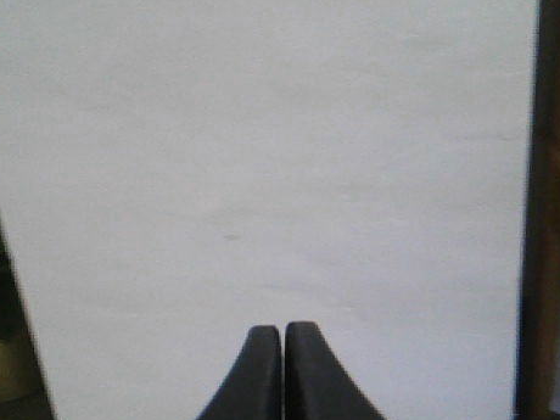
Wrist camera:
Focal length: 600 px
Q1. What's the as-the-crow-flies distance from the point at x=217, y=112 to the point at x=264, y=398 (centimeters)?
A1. Somewhere around 84.0 centimeters.

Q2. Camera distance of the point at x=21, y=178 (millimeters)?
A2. Looks like 823 millimeters.

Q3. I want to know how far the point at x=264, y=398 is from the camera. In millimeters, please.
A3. 88 millimeters from the camera.

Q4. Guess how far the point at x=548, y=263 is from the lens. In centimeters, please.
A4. It's roughly 100.6 centimeters from the lens.

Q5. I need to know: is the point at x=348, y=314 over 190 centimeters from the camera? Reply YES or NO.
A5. NO

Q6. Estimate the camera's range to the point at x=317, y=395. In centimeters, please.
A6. The camera is 9.0 centimeters from the point at x=317, y=395.

